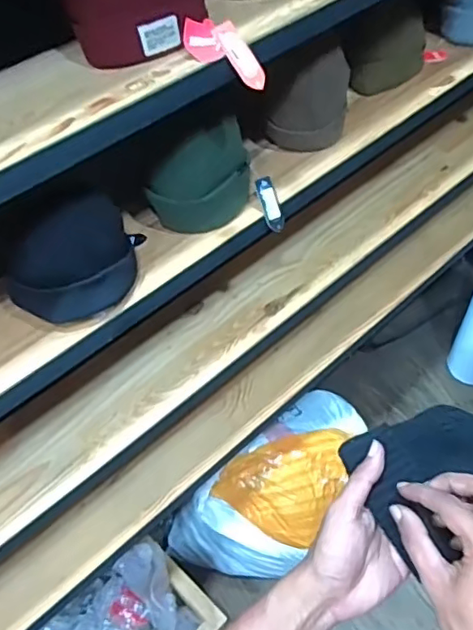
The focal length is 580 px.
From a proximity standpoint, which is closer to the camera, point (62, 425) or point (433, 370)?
point (62, 425)

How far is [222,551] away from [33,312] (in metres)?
0.945

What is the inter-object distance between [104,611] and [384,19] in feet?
4.040

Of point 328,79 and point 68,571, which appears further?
point 68,571

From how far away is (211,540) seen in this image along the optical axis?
56.03 inches

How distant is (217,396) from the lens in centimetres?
115.6

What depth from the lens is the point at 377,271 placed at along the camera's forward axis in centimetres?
130.0

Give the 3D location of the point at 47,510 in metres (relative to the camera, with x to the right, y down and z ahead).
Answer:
(-0.266, 0.280, 0.821)

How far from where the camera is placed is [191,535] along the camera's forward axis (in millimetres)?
1437

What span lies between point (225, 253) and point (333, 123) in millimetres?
263

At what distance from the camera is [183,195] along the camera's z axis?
76.0 centimetres

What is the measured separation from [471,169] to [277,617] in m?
1.012

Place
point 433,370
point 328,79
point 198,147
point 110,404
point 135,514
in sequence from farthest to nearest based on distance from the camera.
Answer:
1. point 433,370
2. point 135,514
3. point 110,404
4. point 328,79
5. point 198,147

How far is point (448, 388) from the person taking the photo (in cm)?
175.3

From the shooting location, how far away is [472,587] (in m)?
0.362

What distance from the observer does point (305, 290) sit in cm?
101.2

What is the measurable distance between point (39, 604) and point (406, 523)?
765 mm

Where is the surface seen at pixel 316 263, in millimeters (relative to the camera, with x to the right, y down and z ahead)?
(147, -89, 1053)

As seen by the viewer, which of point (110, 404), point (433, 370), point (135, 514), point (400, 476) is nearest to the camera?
point (400, 476)

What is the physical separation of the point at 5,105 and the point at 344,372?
1.350 metres

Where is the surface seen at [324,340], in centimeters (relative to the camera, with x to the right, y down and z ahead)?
(18.8, 5.7, 120.0)

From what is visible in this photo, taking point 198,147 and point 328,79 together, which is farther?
point 328,79

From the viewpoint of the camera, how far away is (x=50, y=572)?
0.973m
